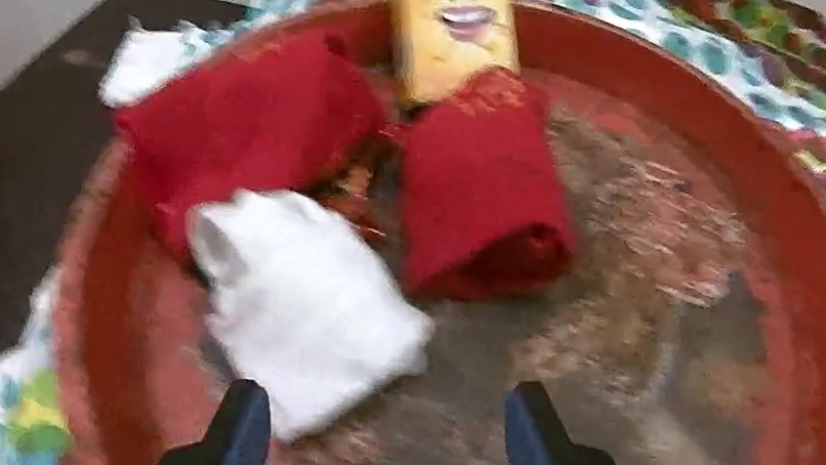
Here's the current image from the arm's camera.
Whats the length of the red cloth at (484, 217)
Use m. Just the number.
0.091
